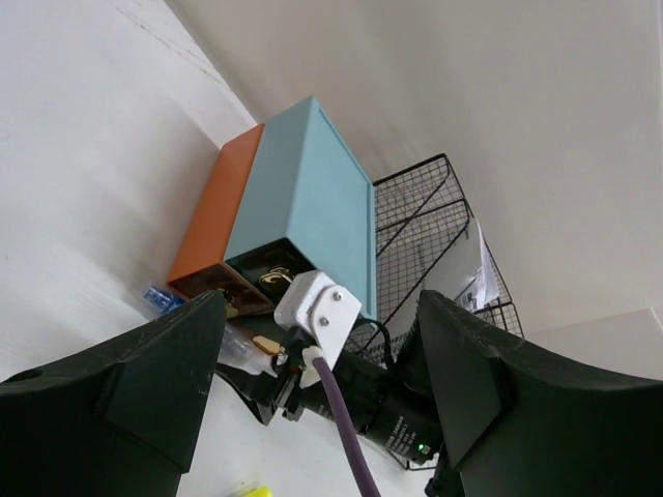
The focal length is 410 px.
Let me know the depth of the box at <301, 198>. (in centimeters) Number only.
37.0

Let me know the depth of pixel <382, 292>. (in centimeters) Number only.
60.5

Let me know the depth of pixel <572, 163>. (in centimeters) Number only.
66.6

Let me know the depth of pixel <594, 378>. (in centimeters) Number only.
6.6

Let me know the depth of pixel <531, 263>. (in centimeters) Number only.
83.7

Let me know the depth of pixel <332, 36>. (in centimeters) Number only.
56.1

